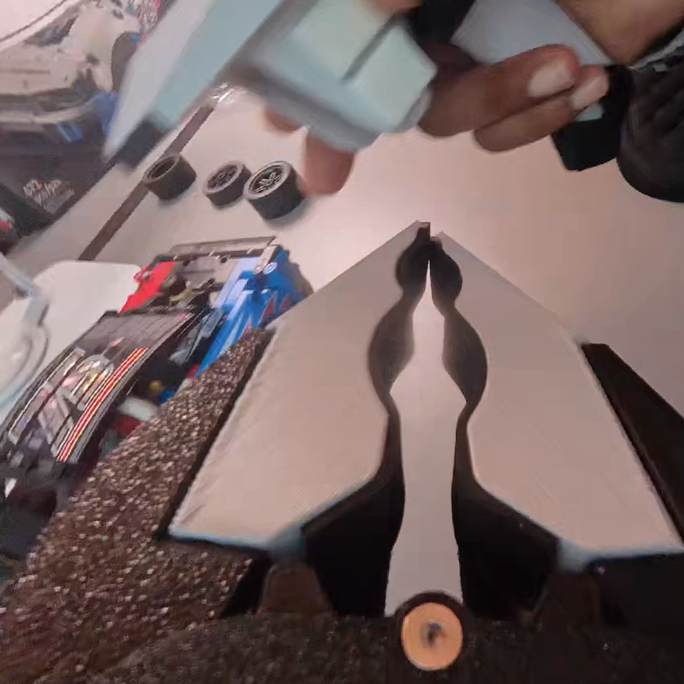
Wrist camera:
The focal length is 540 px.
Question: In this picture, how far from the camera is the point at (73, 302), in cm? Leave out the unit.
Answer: 49.9

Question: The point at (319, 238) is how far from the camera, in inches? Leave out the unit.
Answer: 14.8

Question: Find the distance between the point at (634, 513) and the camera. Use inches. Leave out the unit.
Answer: 2.5

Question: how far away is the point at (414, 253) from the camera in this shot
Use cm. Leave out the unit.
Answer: 11.9

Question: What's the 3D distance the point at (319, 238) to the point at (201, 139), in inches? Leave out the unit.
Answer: 11.1

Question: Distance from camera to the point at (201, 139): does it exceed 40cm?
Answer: yes

